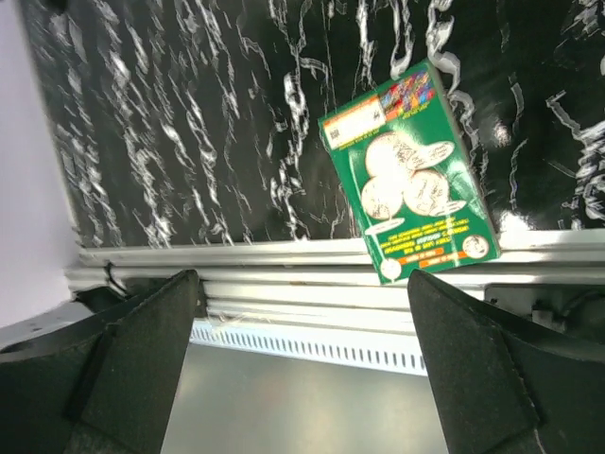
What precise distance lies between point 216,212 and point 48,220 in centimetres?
46.7

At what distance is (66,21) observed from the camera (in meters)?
0.606

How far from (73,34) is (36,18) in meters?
0.103

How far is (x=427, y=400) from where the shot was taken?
1.477 ft

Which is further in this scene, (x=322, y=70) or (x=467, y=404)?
(x=322, y=70)

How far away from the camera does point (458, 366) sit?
10.2 cm

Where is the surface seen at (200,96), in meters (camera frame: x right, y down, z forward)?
(-0.145, -0.185, 0.509)

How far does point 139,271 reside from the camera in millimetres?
671

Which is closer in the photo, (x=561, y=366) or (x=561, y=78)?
(x=561, y=366)

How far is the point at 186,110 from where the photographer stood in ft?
1.728

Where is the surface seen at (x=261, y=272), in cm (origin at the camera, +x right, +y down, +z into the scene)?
(-6.4, 6.0, 53.1)

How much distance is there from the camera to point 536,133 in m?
0.336

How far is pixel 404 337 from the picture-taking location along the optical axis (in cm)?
44.6

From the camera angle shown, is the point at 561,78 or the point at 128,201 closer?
the point at 561,78

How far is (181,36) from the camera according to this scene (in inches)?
19.73

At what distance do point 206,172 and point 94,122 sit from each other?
261mm

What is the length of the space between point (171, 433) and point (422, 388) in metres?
0.552

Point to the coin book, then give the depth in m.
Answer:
(408, 170), 0.374 m
